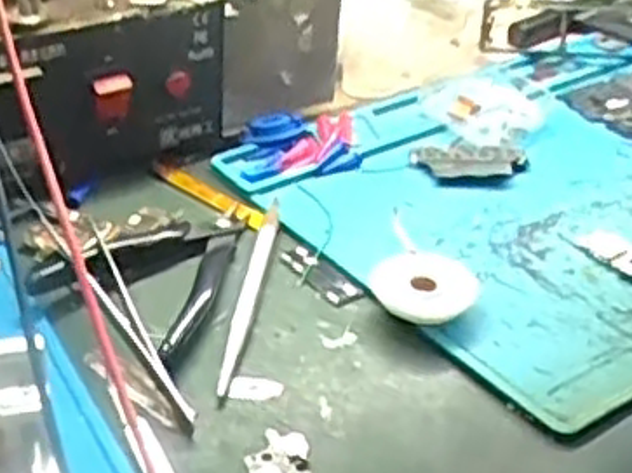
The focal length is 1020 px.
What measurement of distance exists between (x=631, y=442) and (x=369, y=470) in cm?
9.9

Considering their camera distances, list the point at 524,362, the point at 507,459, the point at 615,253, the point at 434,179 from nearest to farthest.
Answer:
the point at 507,459 → the point at 524,362 → the point at 615,253 → the point at 434,179

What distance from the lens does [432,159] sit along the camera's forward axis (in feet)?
1.807

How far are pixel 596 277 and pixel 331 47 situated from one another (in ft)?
0.693

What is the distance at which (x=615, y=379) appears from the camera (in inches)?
16.27

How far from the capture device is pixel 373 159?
0.548 m

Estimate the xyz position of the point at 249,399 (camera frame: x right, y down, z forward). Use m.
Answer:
(-0.026, 0.064, 0.396)

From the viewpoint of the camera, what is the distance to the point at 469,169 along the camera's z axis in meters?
0.543

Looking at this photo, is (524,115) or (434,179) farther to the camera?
(524,115)

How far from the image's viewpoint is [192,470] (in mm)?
362

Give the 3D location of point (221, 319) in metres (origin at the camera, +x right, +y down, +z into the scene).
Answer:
(-0.040, 0.035, 0.434)

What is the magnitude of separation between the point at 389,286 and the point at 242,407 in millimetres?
93

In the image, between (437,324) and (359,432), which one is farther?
(437,324)

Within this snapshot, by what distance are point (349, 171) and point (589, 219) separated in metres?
0.122

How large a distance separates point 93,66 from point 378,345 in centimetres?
19.2

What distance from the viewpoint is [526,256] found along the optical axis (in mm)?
485

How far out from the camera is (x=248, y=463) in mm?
366

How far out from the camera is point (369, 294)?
449mm

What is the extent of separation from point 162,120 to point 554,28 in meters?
0.313

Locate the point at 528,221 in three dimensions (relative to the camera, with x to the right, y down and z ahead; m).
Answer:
(0.103, -0.007, 0.507)

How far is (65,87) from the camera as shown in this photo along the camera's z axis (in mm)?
487

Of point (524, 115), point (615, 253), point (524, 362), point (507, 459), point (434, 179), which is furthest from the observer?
point (524, 115)

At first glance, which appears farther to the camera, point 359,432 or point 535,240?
point 535,240
